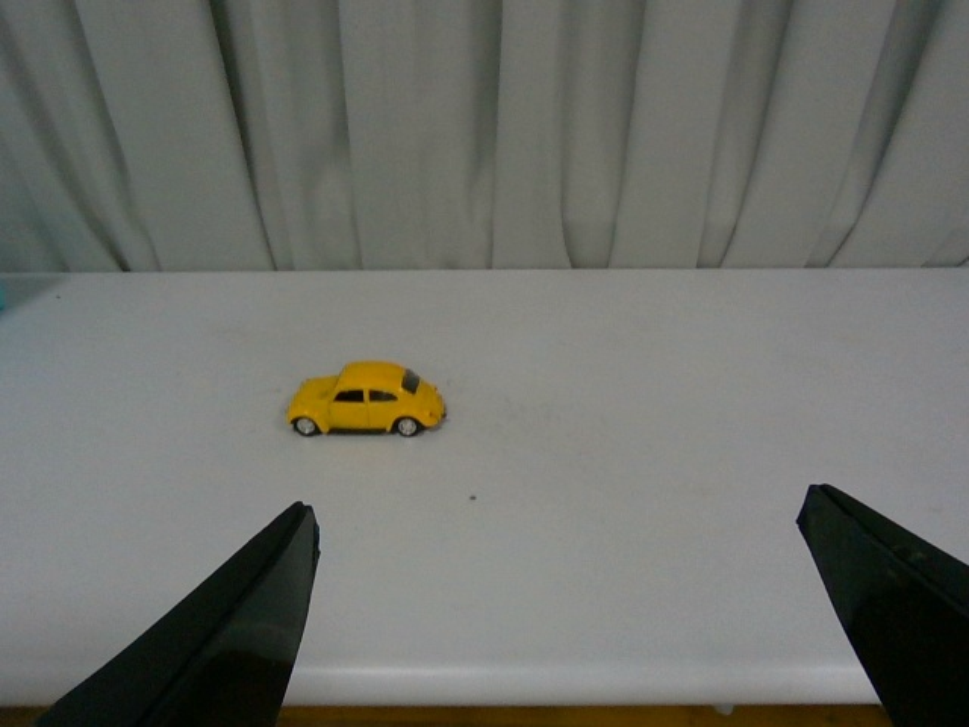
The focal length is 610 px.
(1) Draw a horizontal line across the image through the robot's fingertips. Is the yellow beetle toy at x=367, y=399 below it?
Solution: No.
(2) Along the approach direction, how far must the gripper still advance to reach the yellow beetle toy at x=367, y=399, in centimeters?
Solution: About 29.7 cm.
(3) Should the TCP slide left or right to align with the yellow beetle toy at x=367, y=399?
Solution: That's left.
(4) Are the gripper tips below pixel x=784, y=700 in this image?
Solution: No.
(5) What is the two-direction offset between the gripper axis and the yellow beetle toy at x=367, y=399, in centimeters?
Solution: Move 9.6 cm left and 17.0 cm down.
